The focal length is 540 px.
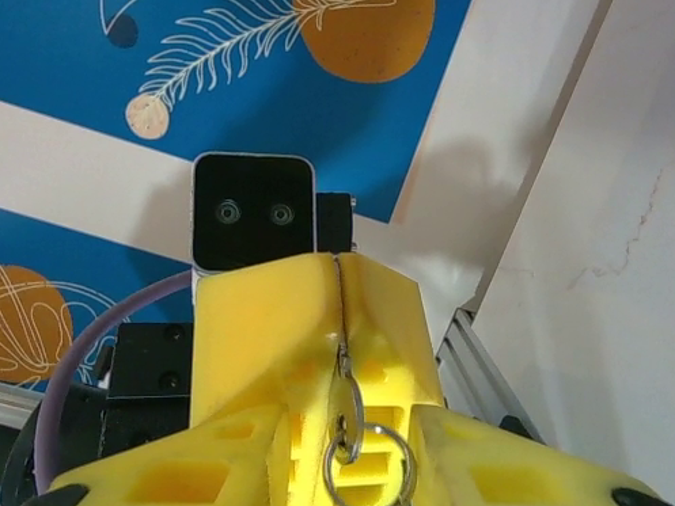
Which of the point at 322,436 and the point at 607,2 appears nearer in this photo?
the point at 322,436

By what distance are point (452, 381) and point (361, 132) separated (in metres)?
0.320

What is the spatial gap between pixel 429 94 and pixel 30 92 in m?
0.455

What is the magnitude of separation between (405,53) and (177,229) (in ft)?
1.117

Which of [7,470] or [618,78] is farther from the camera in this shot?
[618,78]

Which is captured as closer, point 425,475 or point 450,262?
point 425,475

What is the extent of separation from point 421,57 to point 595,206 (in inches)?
10.27

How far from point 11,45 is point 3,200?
7.04 inches

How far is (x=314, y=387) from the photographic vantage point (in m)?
0.091

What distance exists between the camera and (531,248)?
55.7 centimetres

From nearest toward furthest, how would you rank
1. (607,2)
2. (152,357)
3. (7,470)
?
1. (152,357)
2. (7,470)
3. (607,2)

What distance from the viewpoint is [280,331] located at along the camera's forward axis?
9.1 centimetres

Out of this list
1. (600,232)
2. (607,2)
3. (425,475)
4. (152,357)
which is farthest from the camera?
(607,2)

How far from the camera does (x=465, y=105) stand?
61.7 cm

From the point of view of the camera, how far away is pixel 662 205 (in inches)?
15.16

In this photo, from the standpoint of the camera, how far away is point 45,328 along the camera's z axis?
0.685 meters

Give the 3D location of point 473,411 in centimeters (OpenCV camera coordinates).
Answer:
(14.7, 17.1, 57.8)

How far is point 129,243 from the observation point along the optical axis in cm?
65.4

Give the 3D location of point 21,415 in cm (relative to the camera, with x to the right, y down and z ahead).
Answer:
(-40.1, 20.6, 67.9)

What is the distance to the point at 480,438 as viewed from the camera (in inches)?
3.07

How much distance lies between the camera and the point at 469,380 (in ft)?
1.999

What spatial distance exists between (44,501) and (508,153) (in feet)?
2.097

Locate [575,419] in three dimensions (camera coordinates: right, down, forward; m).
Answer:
(0.184, 0.129, 0.413)
